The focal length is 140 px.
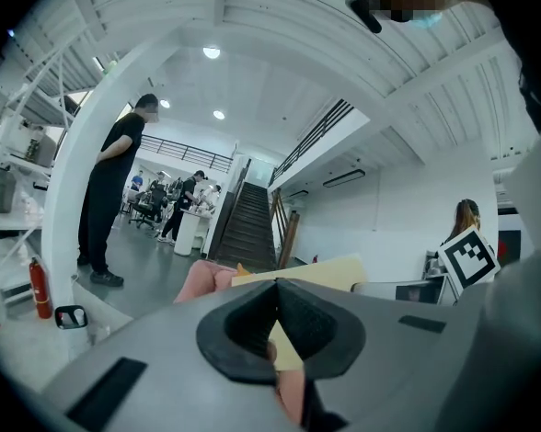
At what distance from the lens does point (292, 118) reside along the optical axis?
5.177 m

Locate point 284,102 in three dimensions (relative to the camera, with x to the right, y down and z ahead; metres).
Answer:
(0.527, -4.425, 4.439)

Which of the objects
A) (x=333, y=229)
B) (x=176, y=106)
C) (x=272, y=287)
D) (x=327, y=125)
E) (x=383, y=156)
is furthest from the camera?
(x=176, y=106)

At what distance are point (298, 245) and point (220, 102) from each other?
6476 millimetres

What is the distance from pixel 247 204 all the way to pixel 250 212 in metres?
0.522

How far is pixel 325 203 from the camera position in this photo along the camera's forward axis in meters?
3.945

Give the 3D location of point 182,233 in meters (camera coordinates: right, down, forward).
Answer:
(-1.465, 0.289, 2.095)

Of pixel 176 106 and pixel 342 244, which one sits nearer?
pixel 342 244

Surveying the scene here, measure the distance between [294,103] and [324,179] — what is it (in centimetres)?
344.0

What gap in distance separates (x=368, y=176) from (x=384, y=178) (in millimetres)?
430

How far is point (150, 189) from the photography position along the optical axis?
2805mm

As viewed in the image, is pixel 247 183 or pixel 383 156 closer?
pixel 383 156

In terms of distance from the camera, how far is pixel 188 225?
84.03 inches

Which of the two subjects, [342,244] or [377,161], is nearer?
[377,161]

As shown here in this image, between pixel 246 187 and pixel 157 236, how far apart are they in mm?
4098

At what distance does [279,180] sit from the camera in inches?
195.08

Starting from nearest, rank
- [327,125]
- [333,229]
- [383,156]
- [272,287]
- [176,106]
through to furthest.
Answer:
[272,287] → [383,156] → [327,125] → [333,229] → [176,106]

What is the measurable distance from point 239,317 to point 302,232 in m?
4.879

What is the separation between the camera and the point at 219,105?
4672 mm

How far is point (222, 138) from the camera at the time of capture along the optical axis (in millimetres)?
6154

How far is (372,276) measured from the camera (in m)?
2.041

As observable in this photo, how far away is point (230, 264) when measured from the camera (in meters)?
2.508

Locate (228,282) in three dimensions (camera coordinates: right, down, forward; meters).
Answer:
(-0.211, 0.335, 0.645)
